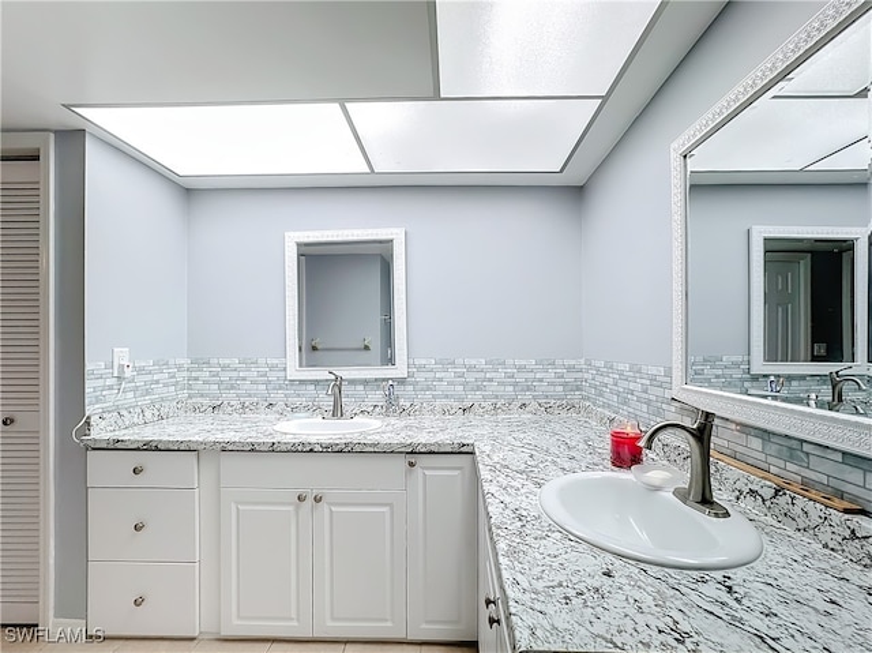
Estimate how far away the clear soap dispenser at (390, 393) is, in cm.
242.2
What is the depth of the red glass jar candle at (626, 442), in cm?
146.0
